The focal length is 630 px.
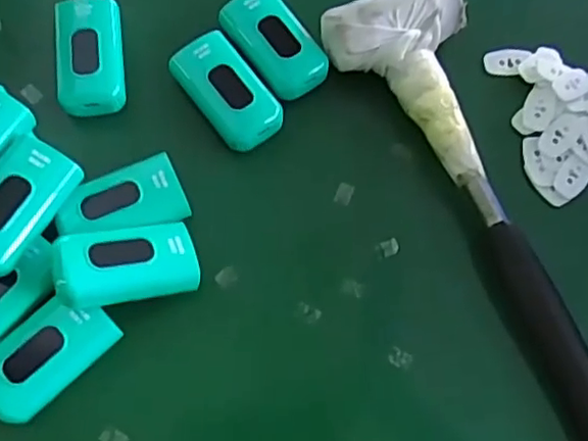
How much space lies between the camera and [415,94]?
35.0cm

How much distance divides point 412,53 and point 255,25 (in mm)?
90

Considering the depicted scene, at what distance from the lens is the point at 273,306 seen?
1.098 feet

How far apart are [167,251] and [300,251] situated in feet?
0.24

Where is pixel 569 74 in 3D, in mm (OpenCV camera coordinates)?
(162, -86, 376)

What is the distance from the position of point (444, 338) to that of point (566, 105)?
0.15 meters

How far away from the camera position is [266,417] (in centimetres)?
32.6

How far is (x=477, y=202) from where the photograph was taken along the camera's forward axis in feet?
1.10

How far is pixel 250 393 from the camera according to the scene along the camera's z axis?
1.079ft

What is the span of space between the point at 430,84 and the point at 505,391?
0.17 meters

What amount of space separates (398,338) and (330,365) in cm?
3.8

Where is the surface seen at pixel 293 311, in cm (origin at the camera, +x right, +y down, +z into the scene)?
(0.0, 4.8, 33.3)

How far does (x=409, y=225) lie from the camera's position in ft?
1.13

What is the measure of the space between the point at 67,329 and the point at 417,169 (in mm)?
201

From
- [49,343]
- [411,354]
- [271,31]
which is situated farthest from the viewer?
[271,31]

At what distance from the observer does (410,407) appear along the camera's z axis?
0.32 m

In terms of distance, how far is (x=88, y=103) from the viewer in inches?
13.54

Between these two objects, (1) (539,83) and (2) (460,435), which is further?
(1) (539,83)

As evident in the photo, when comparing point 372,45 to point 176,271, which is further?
point 372,45

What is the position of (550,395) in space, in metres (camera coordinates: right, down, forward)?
(0.127, 0.087, 0.317)

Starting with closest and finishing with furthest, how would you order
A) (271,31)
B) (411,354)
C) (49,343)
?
(49,343)
(411,354)
(271,31)

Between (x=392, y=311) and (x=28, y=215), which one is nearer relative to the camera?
(x=28, y=215)

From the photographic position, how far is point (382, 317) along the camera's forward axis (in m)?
0.33
